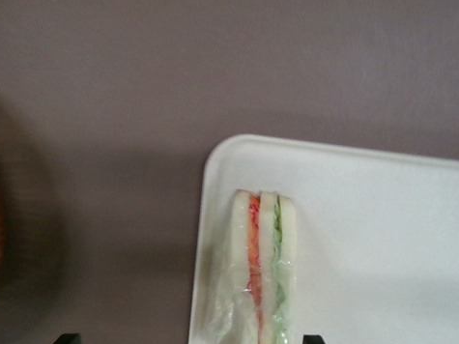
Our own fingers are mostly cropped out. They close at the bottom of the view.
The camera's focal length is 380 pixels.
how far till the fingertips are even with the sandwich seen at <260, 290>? 11.3 centimetres
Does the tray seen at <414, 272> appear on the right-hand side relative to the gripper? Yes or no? yes
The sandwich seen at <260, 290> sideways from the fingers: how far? right by 4.1 centimetres
